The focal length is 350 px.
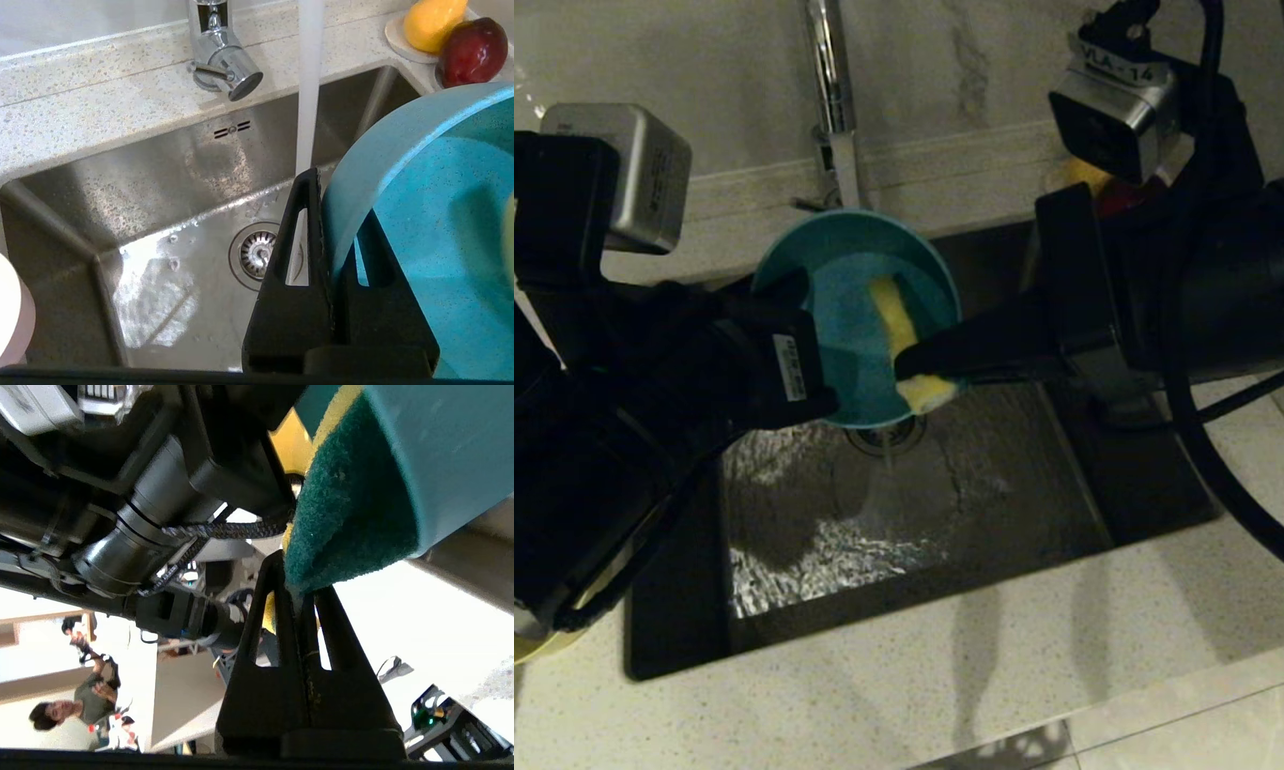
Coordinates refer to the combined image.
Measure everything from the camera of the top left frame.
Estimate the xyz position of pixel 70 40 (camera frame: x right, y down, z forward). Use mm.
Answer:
(-222, -182, 443)

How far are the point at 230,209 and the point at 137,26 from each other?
0.29 m

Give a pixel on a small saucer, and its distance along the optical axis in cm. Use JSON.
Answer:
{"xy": [401, 45], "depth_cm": 49.9}

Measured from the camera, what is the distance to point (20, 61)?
43.6 cm

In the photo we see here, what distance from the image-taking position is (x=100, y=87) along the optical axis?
17.42 inches

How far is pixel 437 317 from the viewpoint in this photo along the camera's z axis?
0.15 meters

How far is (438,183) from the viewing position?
147 mm

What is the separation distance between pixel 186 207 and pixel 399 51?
39.2 cm

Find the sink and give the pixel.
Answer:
(123, 175)

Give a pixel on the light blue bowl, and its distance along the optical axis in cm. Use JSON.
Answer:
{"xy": [460, 246], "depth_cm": 15.3}

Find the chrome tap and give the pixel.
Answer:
(222, 54)

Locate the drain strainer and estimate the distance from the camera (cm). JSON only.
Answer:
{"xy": [259, 254], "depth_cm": 55.8}

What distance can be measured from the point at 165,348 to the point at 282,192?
11.58 inches

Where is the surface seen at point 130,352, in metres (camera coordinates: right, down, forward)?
(-0.168, 0.215, 0.479)

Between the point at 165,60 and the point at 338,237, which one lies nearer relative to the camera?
the point at 338,237

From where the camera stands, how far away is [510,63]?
0.46 metres

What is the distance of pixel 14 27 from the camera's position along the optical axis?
411 mm

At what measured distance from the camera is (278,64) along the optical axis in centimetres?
47.8

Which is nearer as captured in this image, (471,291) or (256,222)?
(471,291)

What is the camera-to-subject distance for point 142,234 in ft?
1.80

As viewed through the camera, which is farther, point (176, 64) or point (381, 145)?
point (176, 64)

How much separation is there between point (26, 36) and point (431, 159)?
0.47 meters
